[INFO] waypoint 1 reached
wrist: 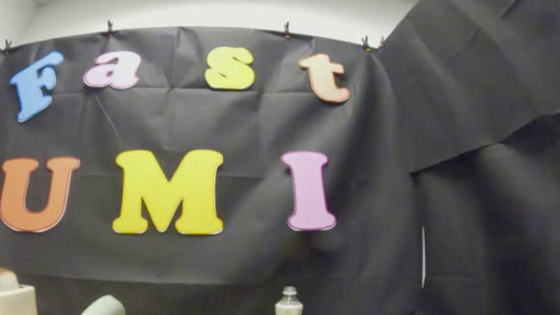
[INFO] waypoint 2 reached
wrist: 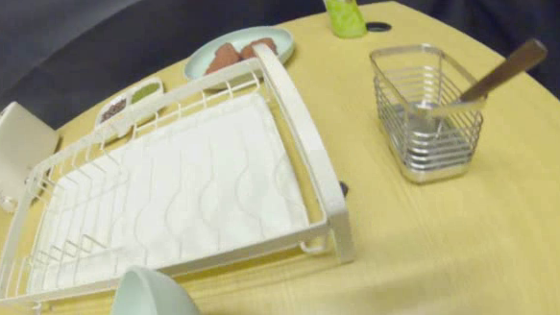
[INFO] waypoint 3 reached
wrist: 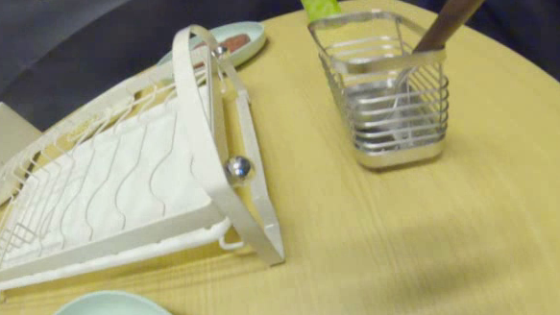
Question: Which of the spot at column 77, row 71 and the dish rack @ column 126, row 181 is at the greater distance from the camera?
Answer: the spot at column 77, row 71

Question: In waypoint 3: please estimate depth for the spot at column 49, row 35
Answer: roughly 22.1 inches

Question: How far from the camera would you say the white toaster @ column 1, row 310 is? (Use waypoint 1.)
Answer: roughly 14.7 inches

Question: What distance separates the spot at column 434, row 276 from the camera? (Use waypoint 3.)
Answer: roughly 6.1 inches

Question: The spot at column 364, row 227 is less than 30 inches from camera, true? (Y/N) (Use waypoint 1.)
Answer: N

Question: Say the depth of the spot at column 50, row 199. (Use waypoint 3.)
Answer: roughly 13.5 inches

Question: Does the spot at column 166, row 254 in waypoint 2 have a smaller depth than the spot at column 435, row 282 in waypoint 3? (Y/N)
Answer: N

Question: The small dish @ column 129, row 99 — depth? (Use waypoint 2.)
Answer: roughly 22.0 inches

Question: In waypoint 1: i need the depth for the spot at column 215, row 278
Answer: roughly 33.6 inches

